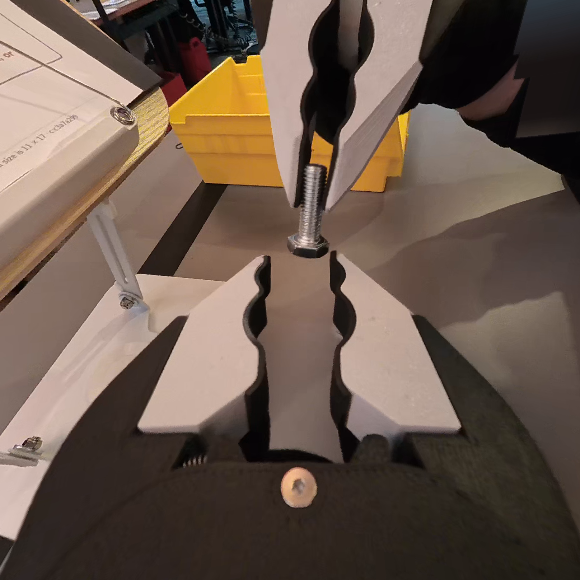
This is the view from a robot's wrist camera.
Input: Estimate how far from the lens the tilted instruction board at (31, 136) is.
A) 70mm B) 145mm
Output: B
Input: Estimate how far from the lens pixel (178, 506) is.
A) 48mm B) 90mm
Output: A
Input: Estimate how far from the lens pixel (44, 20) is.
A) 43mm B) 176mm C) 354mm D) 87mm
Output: B
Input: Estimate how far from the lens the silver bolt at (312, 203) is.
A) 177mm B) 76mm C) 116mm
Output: C
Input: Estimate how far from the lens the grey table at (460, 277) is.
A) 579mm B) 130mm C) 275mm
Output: C
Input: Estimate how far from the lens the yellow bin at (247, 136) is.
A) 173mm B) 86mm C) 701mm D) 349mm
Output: D
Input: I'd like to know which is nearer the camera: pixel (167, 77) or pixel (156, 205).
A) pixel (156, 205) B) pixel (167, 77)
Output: A
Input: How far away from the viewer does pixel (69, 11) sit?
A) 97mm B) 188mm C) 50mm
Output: B
